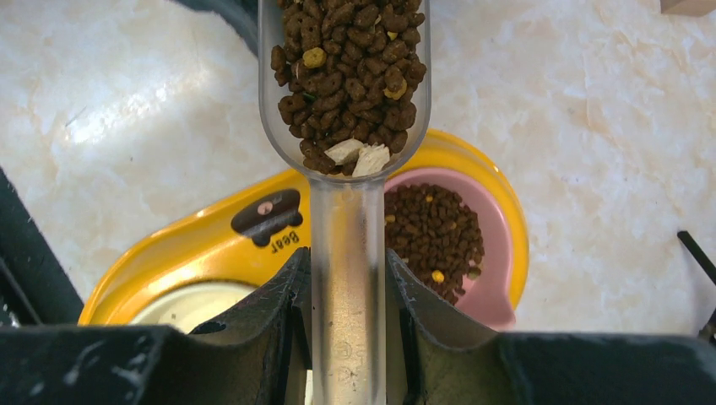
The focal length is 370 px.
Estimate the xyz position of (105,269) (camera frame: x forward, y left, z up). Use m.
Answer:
(0.268, 0.188, -0.048)

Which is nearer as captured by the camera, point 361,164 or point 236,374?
point 236,374

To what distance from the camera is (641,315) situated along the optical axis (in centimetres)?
35.0

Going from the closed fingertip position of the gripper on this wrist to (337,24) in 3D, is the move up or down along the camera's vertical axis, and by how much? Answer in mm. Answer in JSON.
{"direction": "up", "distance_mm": 74}

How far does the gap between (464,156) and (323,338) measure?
210mm

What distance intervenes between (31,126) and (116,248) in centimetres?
10.7

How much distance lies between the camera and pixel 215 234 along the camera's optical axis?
0.250 metres

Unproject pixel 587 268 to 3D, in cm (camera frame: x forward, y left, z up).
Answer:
(34.2, -21.6, -6.0)

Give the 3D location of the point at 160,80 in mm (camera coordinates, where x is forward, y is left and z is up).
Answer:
(281, 154, 97)

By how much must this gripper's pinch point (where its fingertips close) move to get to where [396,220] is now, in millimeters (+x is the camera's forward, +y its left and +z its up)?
(131, -33, 9)

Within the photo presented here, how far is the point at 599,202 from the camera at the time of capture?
0.348m

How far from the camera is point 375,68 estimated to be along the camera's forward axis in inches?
4.31

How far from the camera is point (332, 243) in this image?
0.115 m

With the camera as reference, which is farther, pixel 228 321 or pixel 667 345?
pixel 228 321

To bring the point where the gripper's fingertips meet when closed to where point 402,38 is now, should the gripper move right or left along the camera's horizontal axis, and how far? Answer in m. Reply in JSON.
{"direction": "right", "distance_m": 0.017}

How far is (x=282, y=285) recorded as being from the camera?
100mm

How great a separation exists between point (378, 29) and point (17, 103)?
0.296m

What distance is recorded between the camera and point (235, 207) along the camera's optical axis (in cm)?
26.9

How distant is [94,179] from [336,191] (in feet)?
0.808

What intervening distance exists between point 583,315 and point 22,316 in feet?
1.503

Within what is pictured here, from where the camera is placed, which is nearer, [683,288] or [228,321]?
[228,321]

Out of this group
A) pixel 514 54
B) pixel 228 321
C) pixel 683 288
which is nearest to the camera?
pixel 228 321

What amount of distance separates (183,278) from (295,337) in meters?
0.179

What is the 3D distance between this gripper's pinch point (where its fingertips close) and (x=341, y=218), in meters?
0.039

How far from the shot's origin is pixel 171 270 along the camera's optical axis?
23.8 centimetres

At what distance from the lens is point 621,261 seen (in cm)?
34.9

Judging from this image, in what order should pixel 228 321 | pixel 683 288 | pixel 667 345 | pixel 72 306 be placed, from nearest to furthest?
pixel 667 345, pixel 228 321, pixel 72 306, pixel 683 288
